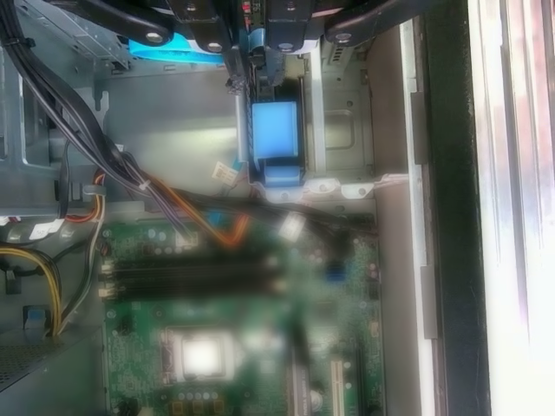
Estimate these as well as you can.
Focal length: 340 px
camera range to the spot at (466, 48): 5.6 in
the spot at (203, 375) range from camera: 11.9 in
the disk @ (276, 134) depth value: 6.4 in
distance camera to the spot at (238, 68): 5.5 in
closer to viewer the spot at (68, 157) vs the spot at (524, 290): the spot at (68, 157)
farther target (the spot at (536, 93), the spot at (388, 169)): the spot at (536, 93)
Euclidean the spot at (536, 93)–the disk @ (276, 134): 11.4 in
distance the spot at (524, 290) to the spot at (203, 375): 11.9 in
